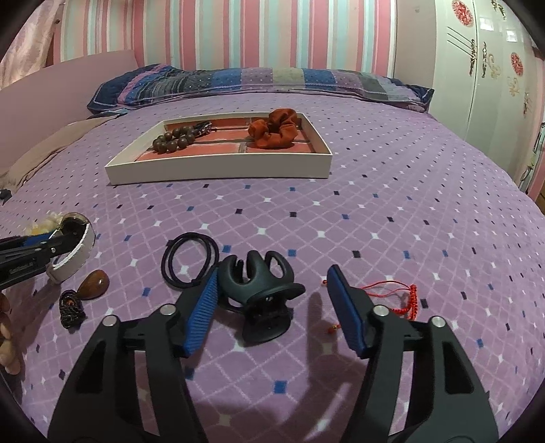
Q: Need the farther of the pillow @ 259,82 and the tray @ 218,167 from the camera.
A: pillow
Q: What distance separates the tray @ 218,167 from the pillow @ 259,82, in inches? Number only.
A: 36.0
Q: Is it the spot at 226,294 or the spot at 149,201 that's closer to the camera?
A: spot at 226,294
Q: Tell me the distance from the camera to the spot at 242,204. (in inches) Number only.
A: 8.7
